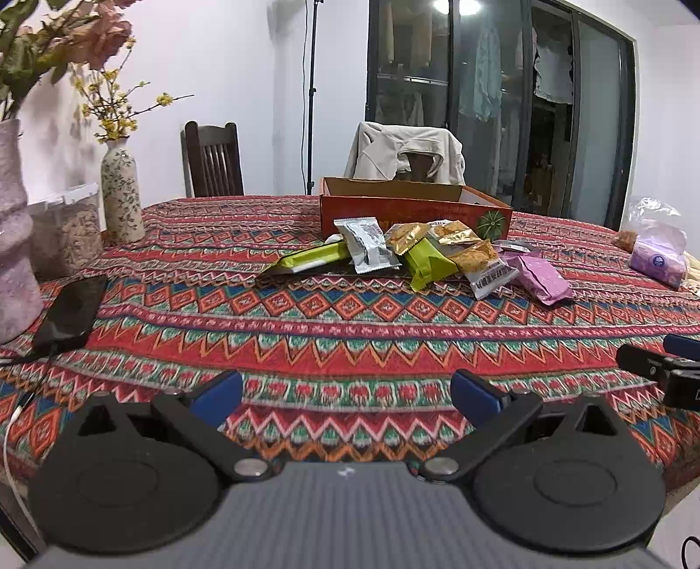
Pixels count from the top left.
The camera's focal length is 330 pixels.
est. distance the orange box at (414,210) to the patterned vase at (120,193): 19.3 inches
closer to camera (the purple packet at (540,280) vs the black phone at (72,313)): the black phone
point (408,70) distance from viewpoint: 81.4 inches
depth to the long green bar at (309,258): 14.3 inches
the lime-green packet at (427,263) z distance from camera: 14.2 inches
deeper object, the patterned vase at (120,193) vs the silver packet at (368,245): the patterned vase
